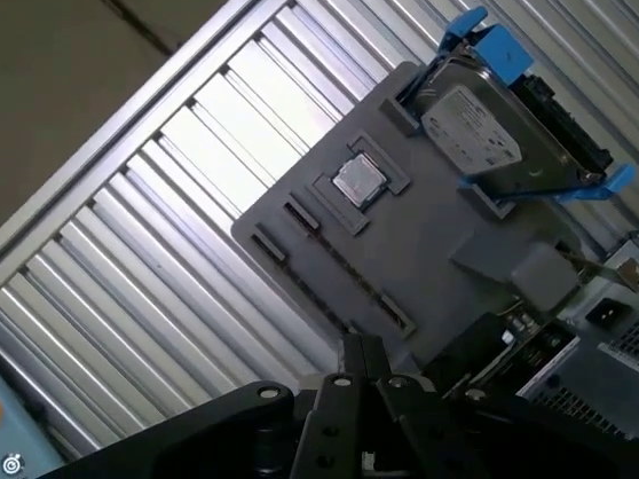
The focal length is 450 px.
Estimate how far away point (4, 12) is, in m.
1.022
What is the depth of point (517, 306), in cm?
32.8
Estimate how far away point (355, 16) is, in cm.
37.6
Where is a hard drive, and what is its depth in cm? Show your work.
Position in the image: (494, 135)
Opposite edges: (443, 63), (562, 190)
Size in the image = √((562 - 443)² + (190 - 63)²) = 174 px
Actual size ≈ 9.8 cm
Depth = focal length × actual size / size in the image = 450 × 9.8 / 174 = 25.3 cm
